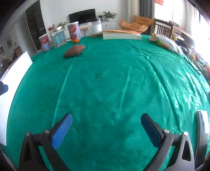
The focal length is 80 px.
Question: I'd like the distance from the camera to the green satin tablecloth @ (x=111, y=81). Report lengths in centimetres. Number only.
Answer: 17.1

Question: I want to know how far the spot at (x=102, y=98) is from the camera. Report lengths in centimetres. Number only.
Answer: 14.9

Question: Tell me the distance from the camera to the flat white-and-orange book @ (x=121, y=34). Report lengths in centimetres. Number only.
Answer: 32.8

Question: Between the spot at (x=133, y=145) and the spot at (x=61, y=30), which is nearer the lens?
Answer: spot at (x=133, y=145)

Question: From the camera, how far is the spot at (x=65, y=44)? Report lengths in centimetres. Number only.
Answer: 37.6

